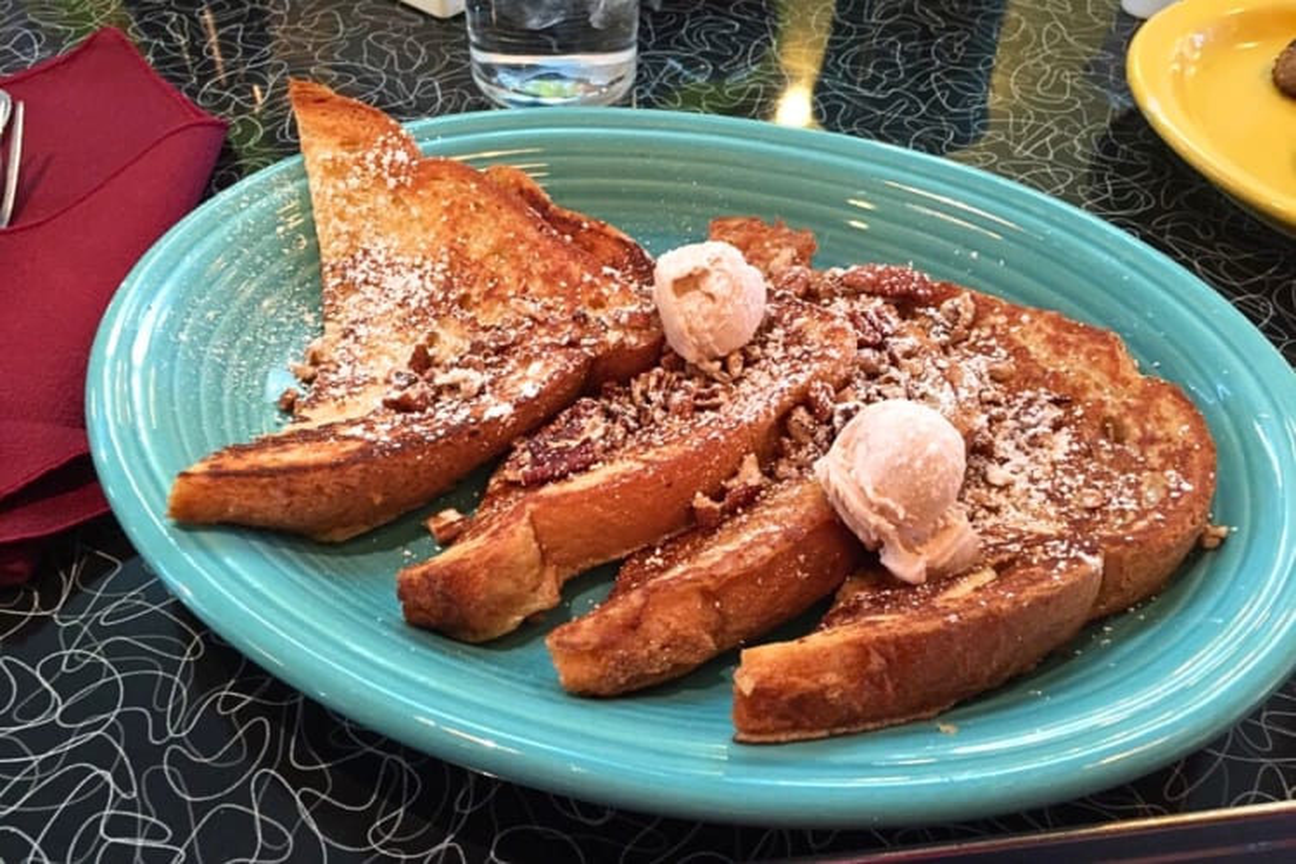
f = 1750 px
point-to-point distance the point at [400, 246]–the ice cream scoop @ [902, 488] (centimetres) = 21.1
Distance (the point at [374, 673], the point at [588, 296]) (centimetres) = 16.5
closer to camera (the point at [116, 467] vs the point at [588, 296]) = point at [116, 467]
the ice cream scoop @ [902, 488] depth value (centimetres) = 43.2
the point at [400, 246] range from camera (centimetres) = 56.8
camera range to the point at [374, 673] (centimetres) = 41.5
